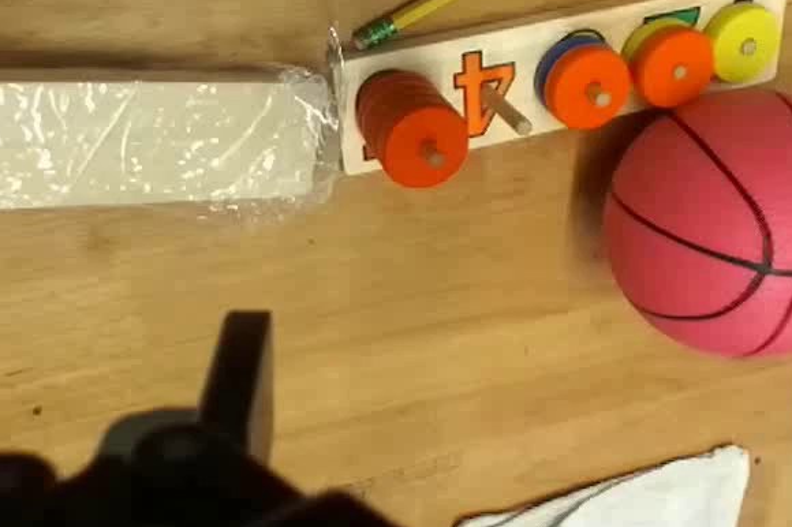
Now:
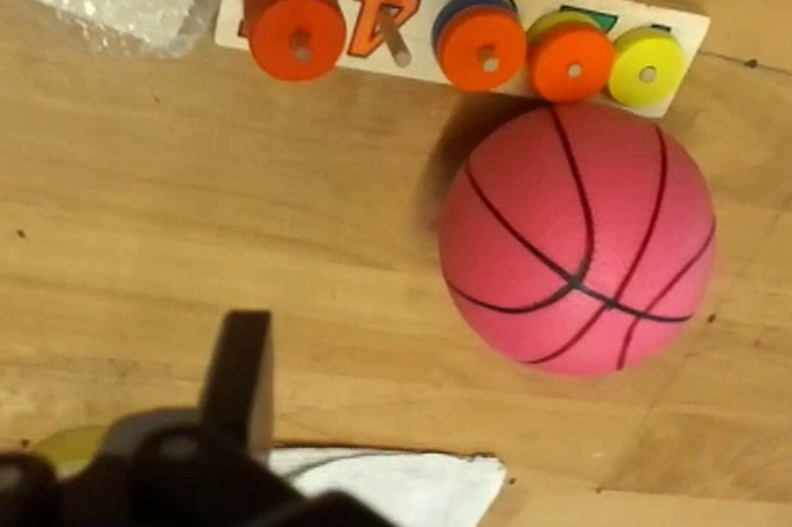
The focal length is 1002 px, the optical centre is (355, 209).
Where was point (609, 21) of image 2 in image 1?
[693, 14]
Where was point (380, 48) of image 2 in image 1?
[494, 121]
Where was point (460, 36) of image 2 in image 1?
[565, 84]
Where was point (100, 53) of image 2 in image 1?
[255, 225]
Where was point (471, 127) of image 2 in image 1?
[600, 156]
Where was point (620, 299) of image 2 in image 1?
out of view
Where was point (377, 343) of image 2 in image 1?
[582, 381]
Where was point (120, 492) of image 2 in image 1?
on the gripper
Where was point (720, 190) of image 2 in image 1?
out of view
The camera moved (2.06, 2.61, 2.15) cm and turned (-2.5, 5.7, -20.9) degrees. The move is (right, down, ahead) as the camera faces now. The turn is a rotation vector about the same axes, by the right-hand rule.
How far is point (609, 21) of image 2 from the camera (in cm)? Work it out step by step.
Match in image 1: (693, 14)
Lens distortion: small
Without the rotation = (693, 14) rotated by (2.5, -5.7, 20.9) degrees = (642, 89)
Disparity in y = 89 - 21 = 68 px
Pixels from centre = 89 - 209 = -120 px
Depth = (focal length × move down - pixels from centre × move ahead) / disparity = (1002 × 2.61 - (-120) × 2.15) / 68 = (2615.22 - (-258)) / 68 = 2873.22 / 68 = 42.3 cm
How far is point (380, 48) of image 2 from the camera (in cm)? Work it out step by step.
Match in image 1: (494, 121)
Lens distortion: small
Without the rotation = (494, 121) rotated by (2.5, -5.7, 20.9) degrees = (426, 116)
Disparity in y = 116 - 48 = 68 px
Pixels from centre = 116 - 209 = -93 px
Depth = (focal length × move down - pixels from centre × move ahead) / disparity = (1002 × 2.61 - (-93) × 2.15) / 68 = (2615.22 - (-199.95)) / 68 = 2815.17 / 68 = 41.4 cm
